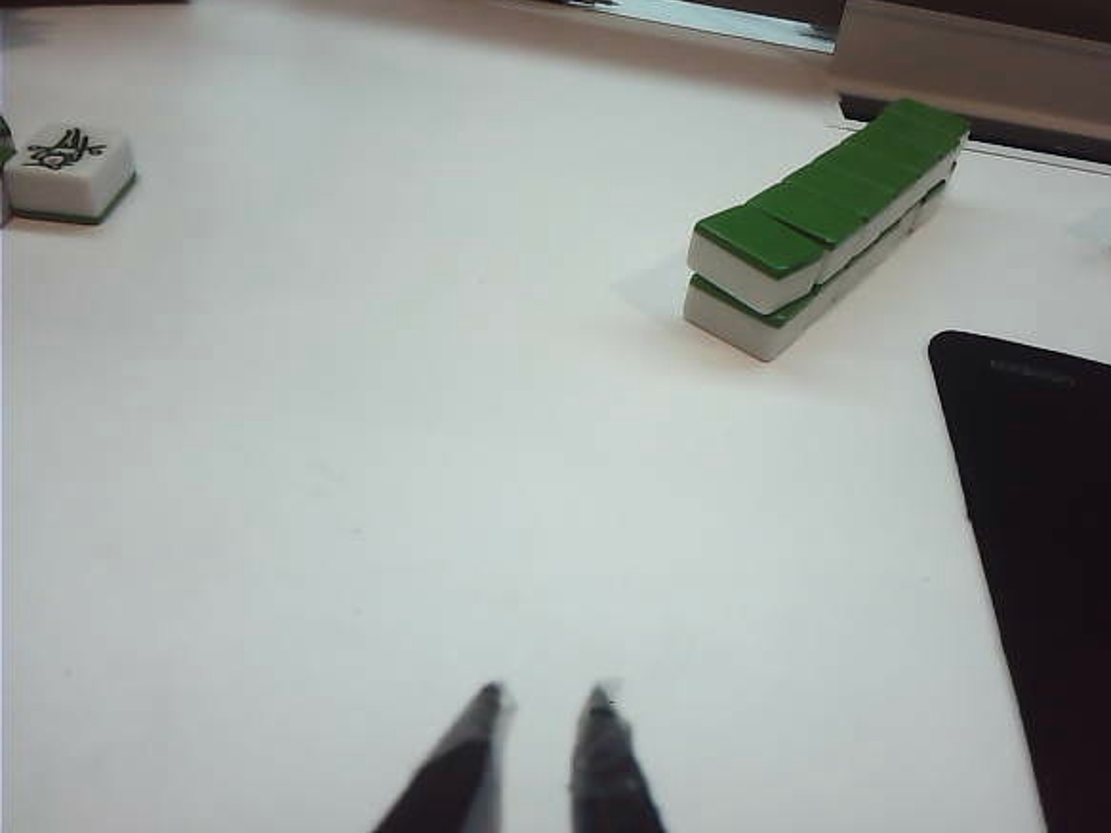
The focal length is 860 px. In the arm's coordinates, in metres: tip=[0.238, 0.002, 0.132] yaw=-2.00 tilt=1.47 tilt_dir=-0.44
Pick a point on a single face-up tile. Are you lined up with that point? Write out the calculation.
Single face-up tile: pixel (71, 168)
Where the gripper would land if it went straight down: below the picture
Gap right in the picture ≈ -0.206 m
Gap up in the picture ≈ 0.268 m
Picture right, in the arm's axes = (cos(yaw), sin(yaw)) = (cos(-2.00), sin(-2.00)) = (-0.416, -0.909)
Picture up, in the arm's axes = (-sin(yaw), cos(yaw)) = (0.909, -0.416)
Move = gap right · picture right + gap up · picture up = -0.206 · (-0.416, -0.909) + 0.268 · (0.909, -0.416) = (0.329, 0.076) m
Target = tip + move = (0.238, 0.002) + (0.329, 0.076) = (0.567, 0.078) m
Length of the move = √(0.329² + 0.076²) = 0.338 m
Lined up (within 0.02 m)? 0.338 ≥ 0.02, so no
